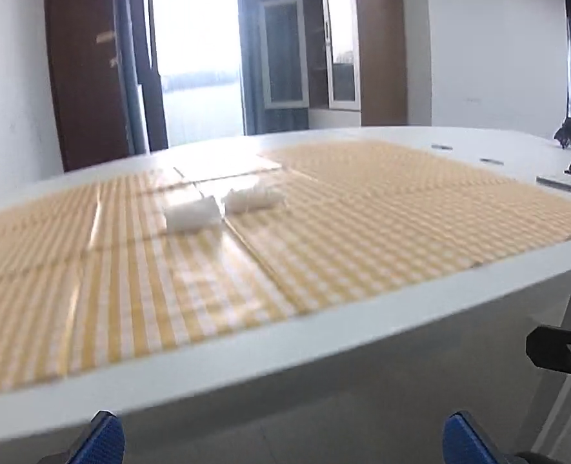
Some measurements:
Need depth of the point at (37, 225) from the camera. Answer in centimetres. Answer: 63.2
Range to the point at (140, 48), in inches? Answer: 127.5
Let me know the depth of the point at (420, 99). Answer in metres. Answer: 2.666
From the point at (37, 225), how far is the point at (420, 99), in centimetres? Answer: 265.6
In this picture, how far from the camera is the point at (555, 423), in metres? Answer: 0.627
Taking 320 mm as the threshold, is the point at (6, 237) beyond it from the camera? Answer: yep
